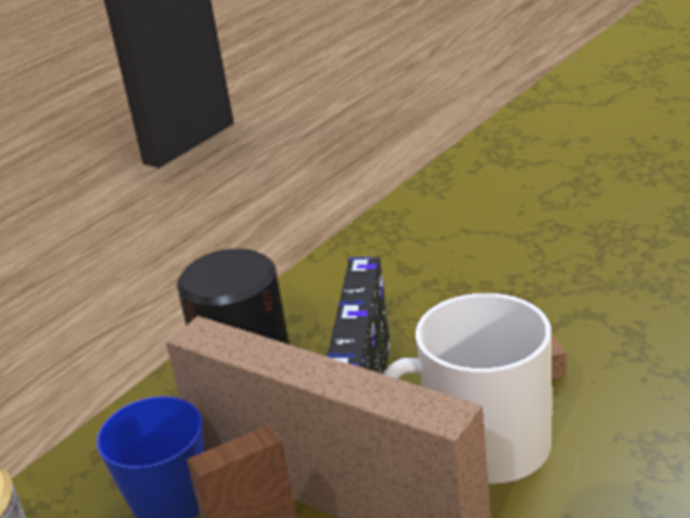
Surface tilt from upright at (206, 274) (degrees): 90 degrees
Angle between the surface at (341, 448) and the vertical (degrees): 0 degrees
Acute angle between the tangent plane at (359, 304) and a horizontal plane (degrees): 0 degrees
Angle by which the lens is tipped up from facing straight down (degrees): 59 degrees
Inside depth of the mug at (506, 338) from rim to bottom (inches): 3.5 inches
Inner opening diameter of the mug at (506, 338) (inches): 3.2 inches
